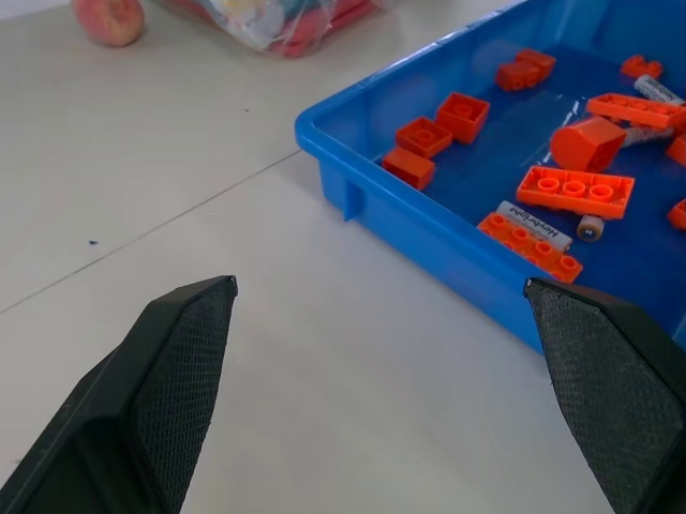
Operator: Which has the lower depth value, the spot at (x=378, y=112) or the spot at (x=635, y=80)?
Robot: spot at (x=378, y=112)
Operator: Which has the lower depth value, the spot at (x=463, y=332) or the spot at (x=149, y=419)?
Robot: spot at (x=149, y=419)
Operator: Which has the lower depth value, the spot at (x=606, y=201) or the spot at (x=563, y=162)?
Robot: spot at (x=606, y=201)
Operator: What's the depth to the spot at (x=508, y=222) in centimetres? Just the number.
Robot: 25.4
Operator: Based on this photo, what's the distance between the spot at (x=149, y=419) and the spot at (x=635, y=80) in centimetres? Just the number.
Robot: 45.1
